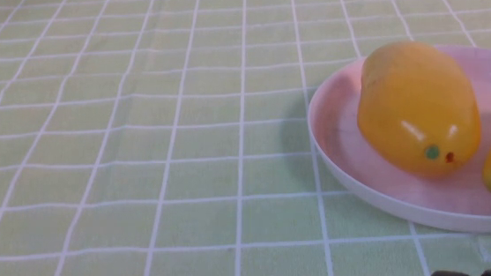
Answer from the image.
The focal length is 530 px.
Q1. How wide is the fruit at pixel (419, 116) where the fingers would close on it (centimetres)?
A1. about 6.7 cm

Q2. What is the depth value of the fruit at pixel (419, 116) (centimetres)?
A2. about 28.7 cm

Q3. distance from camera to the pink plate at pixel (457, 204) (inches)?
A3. about 12.1 in

